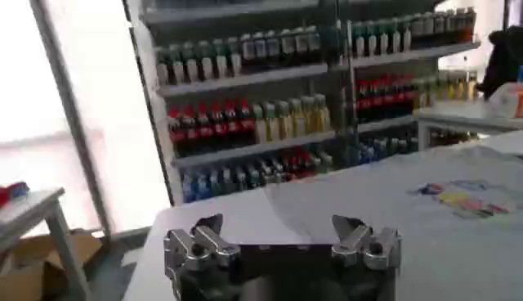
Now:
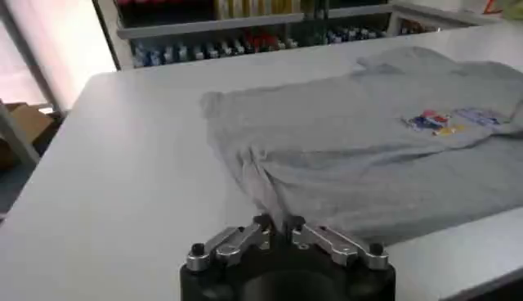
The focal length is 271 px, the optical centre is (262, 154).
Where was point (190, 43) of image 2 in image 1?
[232, 165]
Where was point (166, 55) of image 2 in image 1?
[211, 178]
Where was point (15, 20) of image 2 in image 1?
[90, 159]
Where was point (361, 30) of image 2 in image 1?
[391, 139]
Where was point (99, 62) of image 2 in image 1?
[150, 186]
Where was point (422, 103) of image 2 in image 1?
[500, 223]
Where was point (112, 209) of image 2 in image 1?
out of view
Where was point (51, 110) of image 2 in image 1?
[102, 233]
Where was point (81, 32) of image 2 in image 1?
[139, 162]
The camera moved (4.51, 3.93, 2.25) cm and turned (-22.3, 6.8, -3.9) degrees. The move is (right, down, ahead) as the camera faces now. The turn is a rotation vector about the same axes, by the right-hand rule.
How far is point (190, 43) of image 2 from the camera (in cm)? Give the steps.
Match in image 1: (232, 165)
Lens distortion: small
With the camera's turn undone = (232, 165) rotated by (22.3, -6.8, 3.9) degrees = (198, 51)
Disparity in x = 198 - 190 = 8 px, too small to triangulate
Depth ≈ 146.1 cm
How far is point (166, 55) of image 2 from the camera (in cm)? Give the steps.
Match in image 1: (211, 178)
Lens distortion: small
With the camera's turn undone = (211, 178) rotated by (22.3, -6.8, 3.9) degrees = (175, 64)
Disparity in x = 175 - 166 = 9 px, too small to triangulate
Depth ≈ 130.6 cm
